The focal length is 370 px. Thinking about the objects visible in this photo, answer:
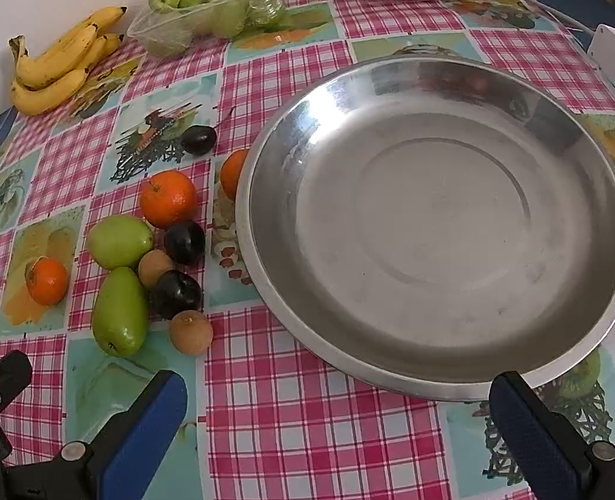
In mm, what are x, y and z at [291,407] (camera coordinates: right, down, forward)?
(-9, 82, 178)

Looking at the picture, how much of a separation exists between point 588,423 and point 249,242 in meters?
0.21

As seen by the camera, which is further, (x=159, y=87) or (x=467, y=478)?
(x=159, y=87)

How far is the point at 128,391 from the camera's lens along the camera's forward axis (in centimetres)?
19.9

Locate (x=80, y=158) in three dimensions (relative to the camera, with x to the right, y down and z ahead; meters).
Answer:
(-0.242, -0.099, 0.324)

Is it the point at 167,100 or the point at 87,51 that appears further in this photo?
the point at 87,51

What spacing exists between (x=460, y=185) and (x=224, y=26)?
0.31 metres

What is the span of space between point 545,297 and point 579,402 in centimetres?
6.5

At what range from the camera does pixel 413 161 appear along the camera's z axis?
0.769 ft

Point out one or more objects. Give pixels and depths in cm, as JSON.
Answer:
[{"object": "empty dish", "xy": [598, 314], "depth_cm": 13.6}]

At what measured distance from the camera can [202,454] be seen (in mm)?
173

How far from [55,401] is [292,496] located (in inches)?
7.40

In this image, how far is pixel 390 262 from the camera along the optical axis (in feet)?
0.67

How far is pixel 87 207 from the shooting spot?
28.6cm

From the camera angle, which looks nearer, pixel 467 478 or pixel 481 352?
pixel 467 478

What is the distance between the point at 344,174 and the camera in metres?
0.24

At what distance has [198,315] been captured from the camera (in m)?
0.20

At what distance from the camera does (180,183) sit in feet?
0.75
